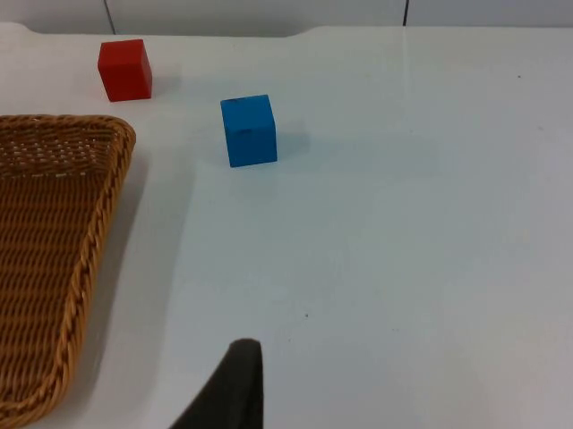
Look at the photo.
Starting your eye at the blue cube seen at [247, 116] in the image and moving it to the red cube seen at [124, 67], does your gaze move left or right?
left
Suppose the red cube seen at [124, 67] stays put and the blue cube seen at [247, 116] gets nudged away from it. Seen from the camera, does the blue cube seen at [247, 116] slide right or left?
right
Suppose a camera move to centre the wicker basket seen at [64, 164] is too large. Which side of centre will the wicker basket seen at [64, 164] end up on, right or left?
right
